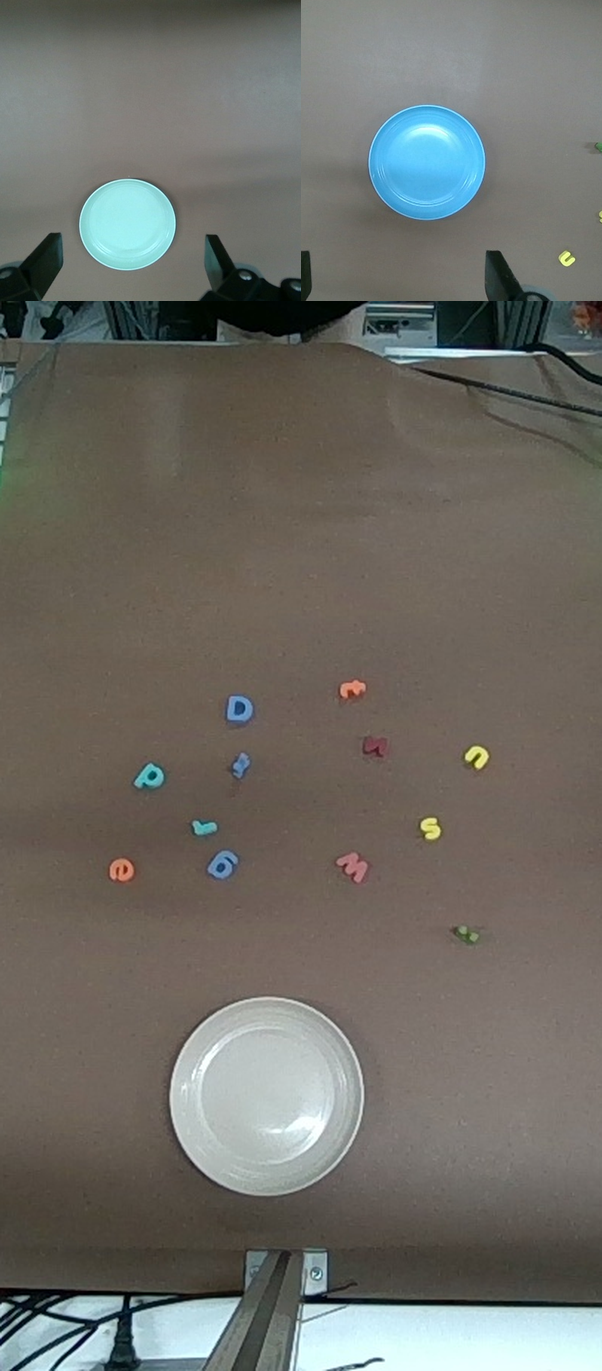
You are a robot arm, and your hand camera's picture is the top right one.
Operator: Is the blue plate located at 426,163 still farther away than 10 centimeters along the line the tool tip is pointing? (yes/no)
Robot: Yes
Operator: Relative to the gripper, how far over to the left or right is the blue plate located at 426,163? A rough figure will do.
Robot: 3 centimeters right, roughly.
